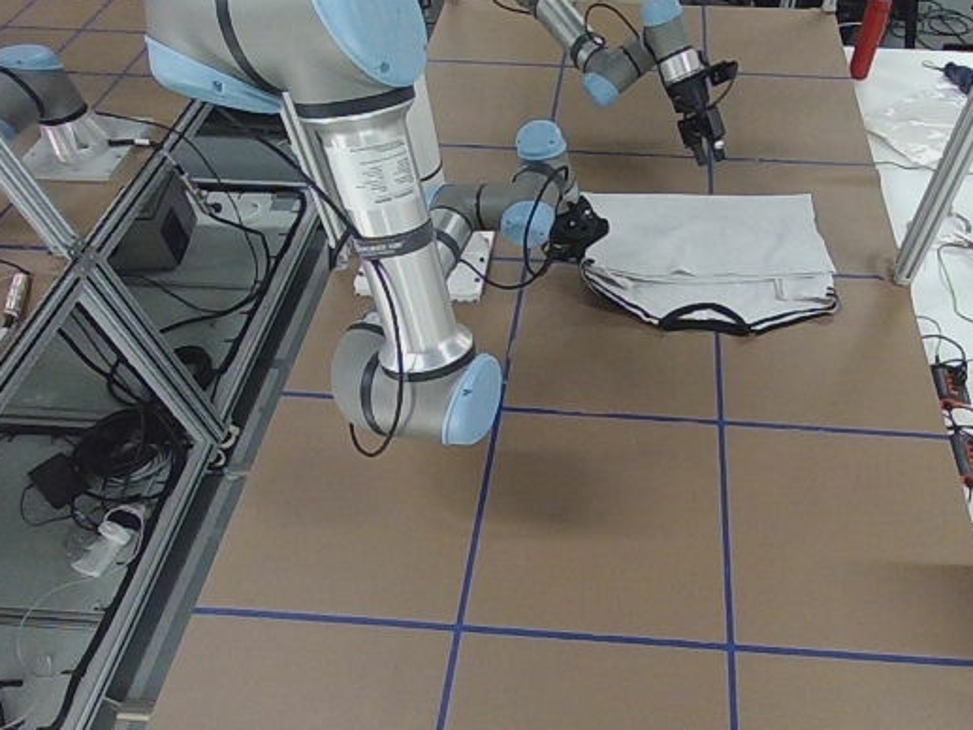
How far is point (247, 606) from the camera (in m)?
1.041
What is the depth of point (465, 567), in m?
1.080
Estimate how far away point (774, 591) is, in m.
1.057
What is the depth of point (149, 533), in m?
1.870
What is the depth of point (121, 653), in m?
1.751
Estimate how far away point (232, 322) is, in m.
2.348
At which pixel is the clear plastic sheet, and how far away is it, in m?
(921, 119), 1.972 m
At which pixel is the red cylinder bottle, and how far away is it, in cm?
(874, 25), 198.1 cm
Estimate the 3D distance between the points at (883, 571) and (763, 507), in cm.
20.4
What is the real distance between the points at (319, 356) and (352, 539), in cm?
40.2
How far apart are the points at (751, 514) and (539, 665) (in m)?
0.414
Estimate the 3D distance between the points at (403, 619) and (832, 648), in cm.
62.9
